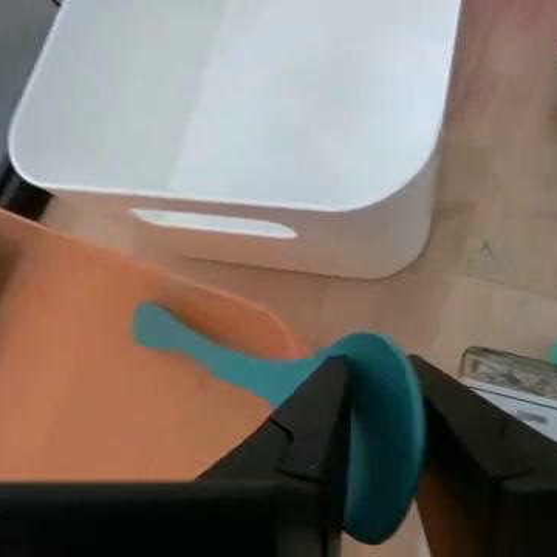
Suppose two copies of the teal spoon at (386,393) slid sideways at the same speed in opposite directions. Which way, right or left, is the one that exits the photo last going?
left
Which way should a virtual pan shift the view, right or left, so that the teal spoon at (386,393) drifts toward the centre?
right
